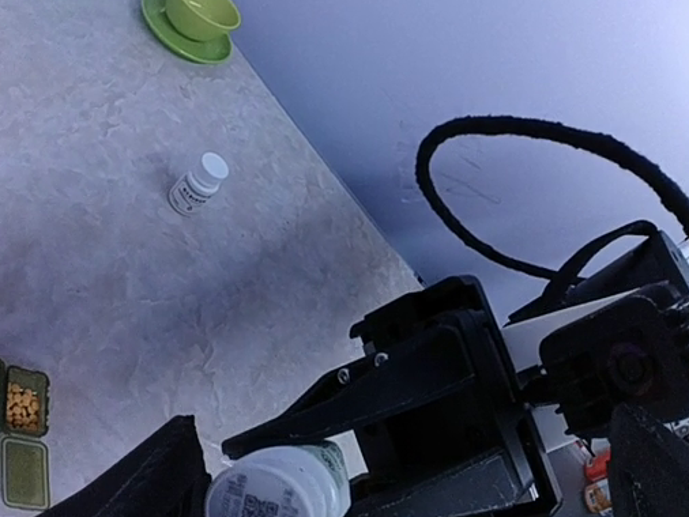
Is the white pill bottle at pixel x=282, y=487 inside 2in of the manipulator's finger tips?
Yes
